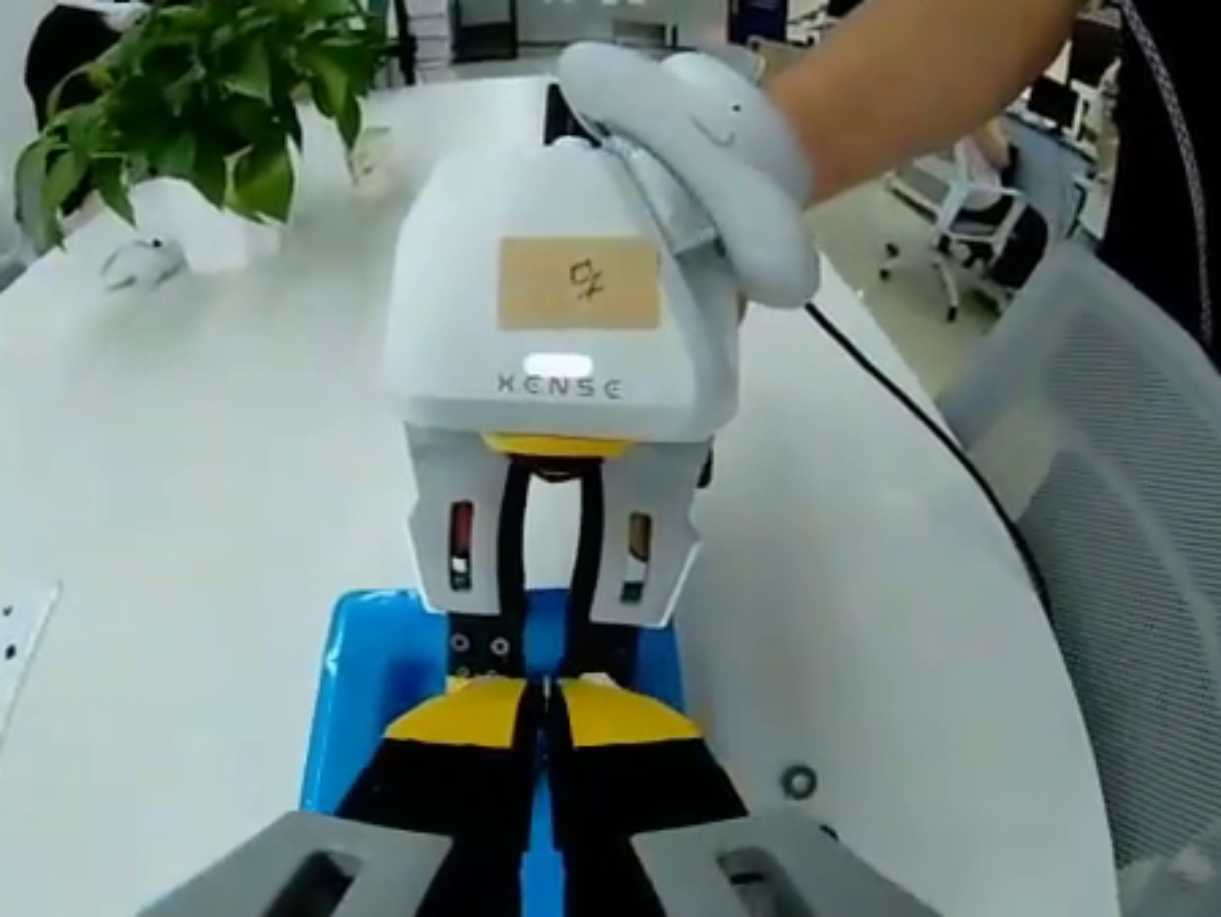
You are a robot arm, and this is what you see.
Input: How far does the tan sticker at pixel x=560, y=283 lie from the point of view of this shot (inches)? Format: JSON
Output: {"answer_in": 3.4}
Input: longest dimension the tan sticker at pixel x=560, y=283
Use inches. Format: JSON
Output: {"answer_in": 1.0}
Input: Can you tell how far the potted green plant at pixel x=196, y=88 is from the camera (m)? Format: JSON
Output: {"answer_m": 0.346}
